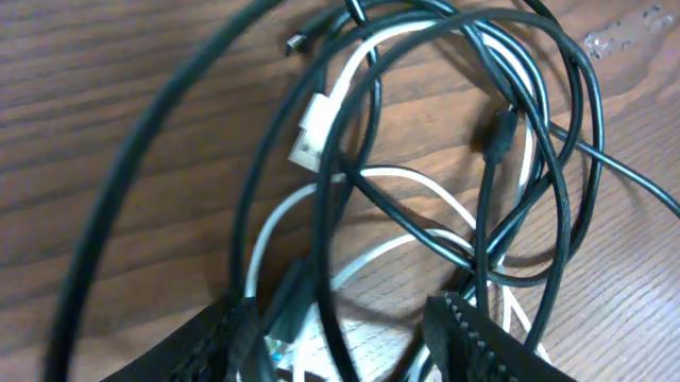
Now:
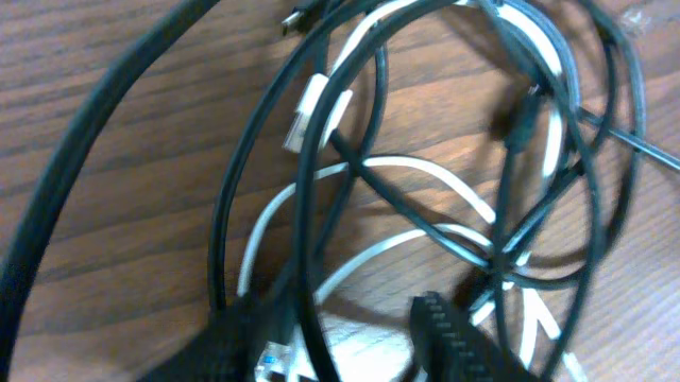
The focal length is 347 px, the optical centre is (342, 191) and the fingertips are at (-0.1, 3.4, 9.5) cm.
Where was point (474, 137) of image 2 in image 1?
[457, 149]
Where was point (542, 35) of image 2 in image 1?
[516, 57]
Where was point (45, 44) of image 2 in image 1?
[58, 60]
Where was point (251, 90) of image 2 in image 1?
[253, 106]
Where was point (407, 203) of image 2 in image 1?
[399, 210]
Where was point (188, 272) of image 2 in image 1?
[195, 277]
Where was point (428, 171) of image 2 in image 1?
[418, 180]
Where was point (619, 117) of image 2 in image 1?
[583, 130]
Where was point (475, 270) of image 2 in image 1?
[459, 270]
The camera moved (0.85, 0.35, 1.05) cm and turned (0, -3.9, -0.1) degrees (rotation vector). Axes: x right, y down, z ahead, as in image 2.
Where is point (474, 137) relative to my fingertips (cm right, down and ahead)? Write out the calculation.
In image 1: (457, 149)
Lens distortion: small
Without the rotation = (457, 149) rotated by (0, 3.9, 0.1) degrees = (484, 148)
Disparity in y = 148 - 137 = 11 px
Pixels from centre = 148 - 191 = -43 px
Depth = (focal length × move down - pixels from centre × move ahead) / disparity = (347 × 0.35 - (-43) × 1.05) / 11 = (121.45 - (-45.15)) / 11 = 166.6 / 11 = 15.1 cm
Right of the camera = (x - centre x) × depth / focal length = (474 - 342) × 15.1 / 347 = 5.7 cm
Down from the camera = (y - centre y) × depth / focal length = (137 - 191) × 15.1 / 347 = -2.3 cm
From the fingertips = (right, down, depth) - fingertips = (5.7, -2.3, 15.1) - (-0.1, 3.4, 9.5) = (5.8, -5.7, 5.6) cm
Between the fingers? no
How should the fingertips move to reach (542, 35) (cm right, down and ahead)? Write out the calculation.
In image 1: (516, 57)
Lens distortion: small
Without the rotation = (516, 57) rotated by (0, 3.9, 0.1) degrees = (547, 52)
Disparity in y = 52 - 35 = 17 px
Pixels from centre = 52 - 191 = -139 px
Depth = (focal length × move down - pixels from centre × move ahead) / disparity = (347 × 0.35 - (-139) × 1.05) / 17 = (121.45 - (-145.95)) / 17 = 267.4 / 17 = 15.7 cm
Right of the camera ≈ 9.2 cm
Down from the camera ≈ -7.2 cm
From the fingertips = (right, down, depth) - fingertips = (9.2, -7.2, 15.7) - (-0.1, 3.4, 9.5) = (9.3, -10.6, 6.2) cm
Between the fingers? no
